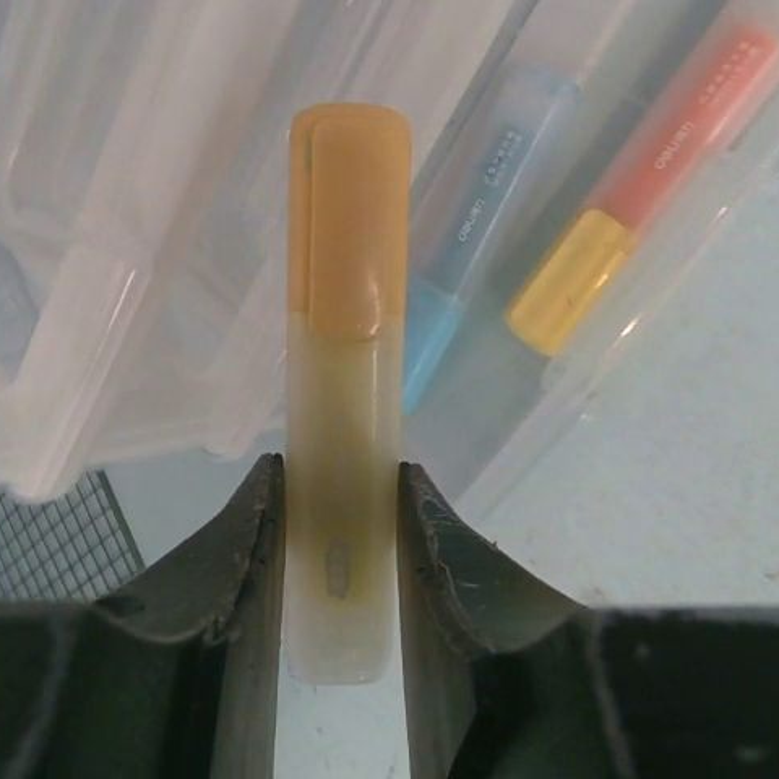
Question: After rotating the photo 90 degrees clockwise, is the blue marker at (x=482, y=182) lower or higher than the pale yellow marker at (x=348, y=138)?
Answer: lower

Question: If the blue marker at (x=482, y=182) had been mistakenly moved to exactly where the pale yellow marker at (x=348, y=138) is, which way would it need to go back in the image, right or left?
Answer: right

